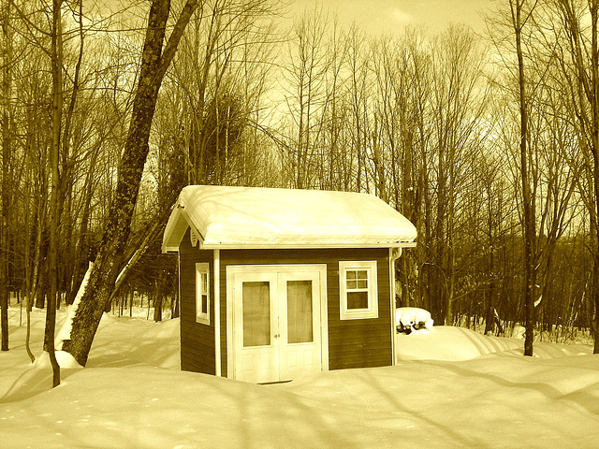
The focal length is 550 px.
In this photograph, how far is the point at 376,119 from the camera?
2523 centimetres

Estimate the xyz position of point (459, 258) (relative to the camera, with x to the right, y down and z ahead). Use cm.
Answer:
(712, 152, 2438)

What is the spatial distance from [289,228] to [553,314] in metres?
25.7

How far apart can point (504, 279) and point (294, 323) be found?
16839 mm

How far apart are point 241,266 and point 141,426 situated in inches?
191

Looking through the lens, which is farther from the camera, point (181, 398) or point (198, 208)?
point (198, 208)

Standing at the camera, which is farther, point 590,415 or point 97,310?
point 97,310

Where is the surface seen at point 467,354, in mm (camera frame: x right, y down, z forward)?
(4768, 3705, 15500)

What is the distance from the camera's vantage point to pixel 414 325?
55.8 ft

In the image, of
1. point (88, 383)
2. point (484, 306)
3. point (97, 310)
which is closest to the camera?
point (88, 383)

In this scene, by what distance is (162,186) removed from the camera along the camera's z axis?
25938mm

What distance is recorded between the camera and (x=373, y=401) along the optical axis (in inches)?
313

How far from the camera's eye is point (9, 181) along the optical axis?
607 inches

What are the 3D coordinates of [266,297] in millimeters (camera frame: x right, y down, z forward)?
(-662, 1463, 10875)

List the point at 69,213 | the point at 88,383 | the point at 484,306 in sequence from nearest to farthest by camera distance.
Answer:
the point at 88,383, the point at 69,213, the point at 484,306

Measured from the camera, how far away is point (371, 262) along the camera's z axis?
1193 cm

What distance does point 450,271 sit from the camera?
2394 centimetres

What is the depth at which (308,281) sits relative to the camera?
11.3 meters

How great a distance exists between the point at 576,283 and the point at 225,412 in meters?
30.7

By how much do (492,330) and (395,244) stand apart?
18353 mm

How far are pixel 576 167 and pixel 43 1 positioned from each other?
60.6 feet

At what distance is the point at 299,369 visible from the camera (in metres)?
11.0

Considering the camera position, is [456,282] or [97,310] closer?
[97,310]
